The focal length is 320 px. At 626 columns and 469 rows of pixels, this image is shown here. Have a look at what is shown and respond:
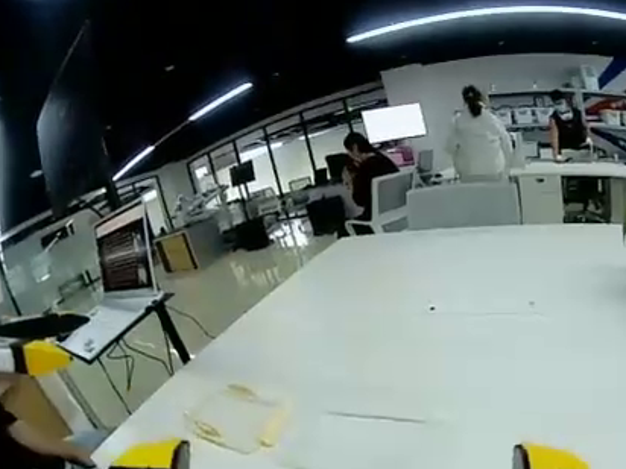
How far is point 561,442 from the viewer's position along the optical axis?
0.720 ft

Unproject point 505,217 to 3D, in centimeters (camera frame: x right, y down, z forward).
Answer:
(69.0, -8.6, 101.6)

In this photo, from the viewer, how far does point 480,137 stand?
1970mm

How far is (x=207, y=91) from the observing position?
4.147 m

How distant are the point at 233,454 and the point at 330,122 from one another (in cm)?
519.8

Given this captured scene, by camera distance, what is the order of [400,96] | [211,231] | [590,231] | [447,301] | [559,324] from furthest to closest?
[211,231] → [400,96] → [590,231] → [447,301] → [559,324]

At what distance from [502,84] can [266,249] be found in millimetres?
4169

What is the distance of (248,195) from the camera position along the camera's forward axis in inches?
212.53

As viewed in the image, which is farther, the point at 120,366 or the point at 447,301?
the point at 120,366

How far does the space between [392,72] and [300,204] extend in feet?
8.378

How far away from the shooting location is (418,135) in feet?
8.985

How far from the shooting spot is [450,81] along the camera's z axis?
12.614 ft

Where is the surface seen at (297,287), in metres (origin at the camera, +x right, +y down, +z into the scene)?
(-0.048, 0.156, 0.934)

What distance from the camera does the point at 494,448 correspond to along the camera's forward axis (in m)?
0.257

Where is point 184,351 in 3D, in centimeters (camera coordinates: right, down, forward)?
(-42.0, 35.5, 91.8)

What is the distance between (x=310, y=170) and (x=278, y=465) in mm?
5224

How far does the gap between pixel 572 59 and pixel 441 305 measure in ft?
15.367

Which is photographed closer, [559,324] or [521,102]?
[559,324]

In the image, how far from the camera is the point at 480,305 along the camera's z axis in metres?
0.560

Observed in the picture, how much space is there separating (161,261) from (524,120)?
20.004 feet

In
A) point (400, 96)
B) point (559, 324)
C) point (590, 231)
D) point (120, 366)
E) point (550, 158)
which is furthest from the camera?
point (400, 96)

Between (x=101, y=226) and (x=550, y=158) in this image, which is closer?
(x=101, y=226)

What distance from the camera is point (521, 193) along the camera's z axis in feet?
7.187
